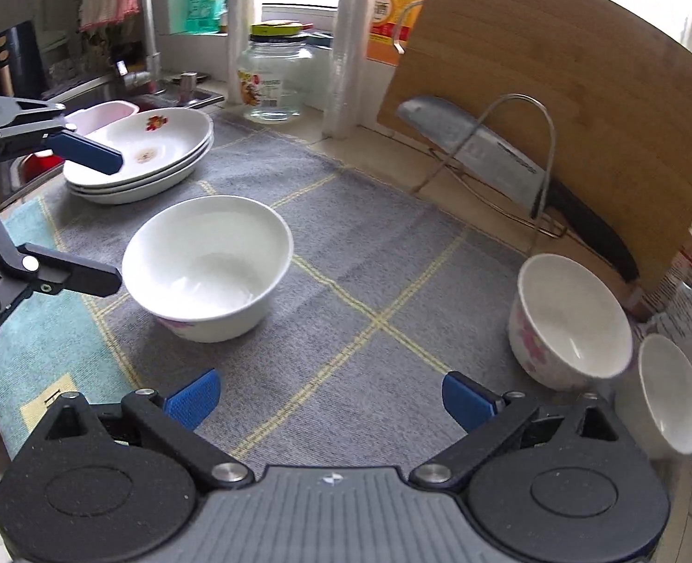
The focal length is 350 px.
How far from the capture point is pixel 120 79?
51.7 centimetres

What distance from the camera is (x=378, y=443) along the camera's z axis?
18.9 cm

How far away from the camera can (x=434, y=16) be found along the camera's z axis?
0.286 meters

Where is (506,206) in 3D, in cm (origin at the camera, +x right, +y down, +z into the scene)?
(18.5, -8.7, 36.3)

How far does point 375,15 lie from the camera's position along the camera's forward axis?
1.211ft

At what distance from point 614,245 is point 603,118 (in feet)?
0.398

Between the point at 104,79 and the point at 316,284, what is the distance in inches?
40.70

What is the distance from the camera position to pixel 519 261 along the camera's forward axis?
0.316m

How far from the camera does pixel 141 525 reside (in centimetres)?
3.5

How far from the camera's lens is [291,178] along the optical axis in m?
0.359

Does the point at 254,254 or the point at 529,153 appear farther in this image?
the point at 529,153

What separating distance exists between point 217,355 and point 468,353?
17.8cm

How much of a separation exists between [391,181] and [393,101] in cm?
9.3

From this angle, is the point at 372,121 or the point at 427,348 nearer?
the point at 427,348

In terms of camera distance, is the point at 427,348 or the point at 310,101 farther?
the point at 310,101

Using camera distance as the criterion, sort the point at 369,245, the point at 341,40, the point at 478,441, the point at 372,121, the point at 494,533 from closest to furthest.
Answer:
the point at 494,533 → the point at 478,441 → the point at 369,245 → the point at 341,40 → the point at 372,121

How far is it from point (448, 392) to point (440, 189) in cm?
31.4

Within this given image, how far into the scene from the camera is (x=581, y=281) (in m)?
0.243

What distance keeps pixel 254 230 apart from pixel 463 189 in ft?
0.872

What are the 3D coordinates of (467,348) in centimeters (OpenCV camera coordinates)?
(9.1, 4.9, 24.3)

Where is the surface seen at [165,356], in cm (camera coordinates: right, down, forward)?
(-12.2, 5.0, 20.8)

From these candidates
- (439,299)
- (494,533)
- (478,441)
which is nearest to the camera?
(494,533)

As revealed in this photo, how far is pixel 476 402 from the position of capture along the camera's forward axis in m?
0.098
